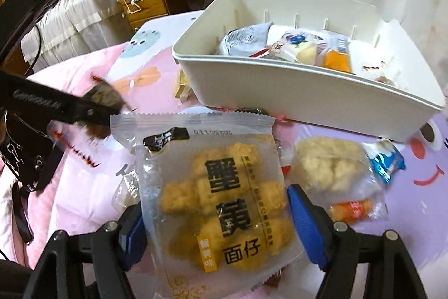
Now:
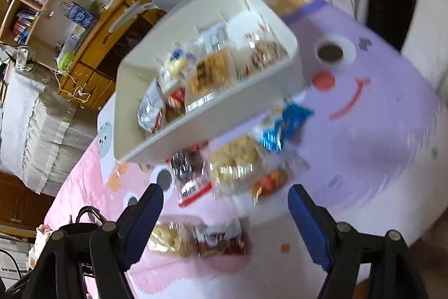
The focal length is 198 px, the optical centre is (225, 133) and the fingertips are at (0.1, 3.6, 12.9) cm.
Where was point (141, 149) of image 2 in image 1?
[222, 60]
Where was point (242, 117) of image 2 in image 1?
[342, 126]
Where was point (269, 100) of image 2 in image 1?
[377, 130]
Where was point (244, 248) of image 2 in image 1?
[279, 280]
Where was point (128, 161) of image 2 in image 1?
[183, 66]
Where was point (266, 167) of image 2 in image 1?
[363, 192]
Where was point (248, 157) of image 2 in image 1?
[352, 169]
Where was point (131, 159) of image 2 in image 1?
[192, 64]
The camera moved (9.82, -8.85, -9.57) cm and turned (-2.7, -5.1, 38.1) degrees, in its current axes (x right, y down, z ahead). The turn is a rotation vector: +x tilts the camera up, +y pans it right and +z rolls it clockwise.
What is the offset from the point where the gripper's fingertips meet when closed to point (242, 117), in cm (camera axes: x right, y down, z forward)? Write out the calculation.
In image 1: (342, 126)
Lens distortion: too large to triangulate
Depth ≈ 26.9 cm
Right of the camera = (x - centre x) * depth / focal length = (242 - 225) * 26.9 / 198 = 2.3 cm
Down from the camera = (y - centre y) * depth / focal length = (117 - 133) * 26.9 / 198 = -2.2 cm
Offset = (right, down, depth) - fingertips = (2.3, -2.2, 26.9) - (0.1, 3.6, 12.9) = (2.2, -5.8, 14.0) cm
Would the fingertips close on that exact spot? no
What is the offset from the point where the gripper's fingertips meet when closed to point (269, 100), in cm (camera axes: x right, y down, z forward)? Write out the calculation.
In image 1: (377, 130)
Lens distortion: too large to triangulate
Depth ≈ 24.8 cm
Right of the camera ≈ 5.7 cm
Down from the camera ≈ -4.3 cm
Offset = (right, down, depth) - fingertips = (5.7, -4.3, 24.8) - (0.1, 3.6, 12.9) = (5.6, -7.9, 11.9) cm
Would the fingertips close on that exact spot? no
